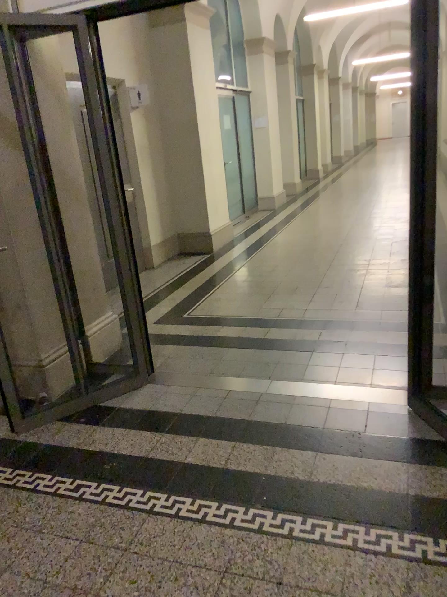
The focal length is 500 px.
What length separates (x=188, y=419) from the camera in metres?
2.70

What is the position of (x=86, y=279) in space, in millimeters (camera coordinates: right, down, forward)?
(-963, -85, 3504)

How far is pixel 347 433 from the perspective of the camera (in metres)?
2.43

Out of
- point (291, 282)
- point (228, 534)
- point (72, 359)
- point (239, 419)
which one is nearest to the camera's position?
point (228, 534)

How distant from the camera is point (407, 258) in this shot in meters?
2.37

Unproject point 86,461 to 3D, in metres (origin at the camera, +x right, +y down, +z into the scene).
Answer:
(-0.67, 0.84, 2.44)

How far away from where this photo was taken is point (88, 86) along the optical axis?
264 cm

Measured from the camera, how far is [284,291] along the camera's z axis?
4.60 m

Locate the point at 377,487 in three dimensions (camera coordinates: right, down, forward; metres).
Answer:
(0.64, 0.81, 2.06)

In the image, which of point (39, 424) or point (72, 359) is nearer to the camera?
point (39, 424)

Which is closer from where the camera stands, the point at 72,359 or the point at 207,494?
the point at 207,494

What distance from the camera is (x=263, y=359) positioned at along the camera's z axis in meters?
3.35

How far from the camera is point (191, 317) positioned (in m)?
4.24

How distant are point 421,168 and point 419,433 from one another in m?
1.24

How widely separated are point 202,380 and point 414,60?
2089 millimetres

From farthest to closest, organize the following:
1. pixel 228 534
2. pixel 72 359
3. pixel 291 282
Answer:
pixel 291 282
pixel 72 359
pixel 228 534

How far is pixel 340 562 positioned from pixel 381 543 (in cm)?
17

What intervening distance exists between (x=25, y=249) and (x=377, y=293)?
2.79 m

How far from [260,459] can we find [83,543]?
0.84m

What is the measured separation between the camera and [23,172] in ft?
9.29

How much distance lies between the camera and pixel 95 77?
8.63ft

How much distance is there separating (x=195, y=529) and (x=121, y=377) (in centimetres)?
145
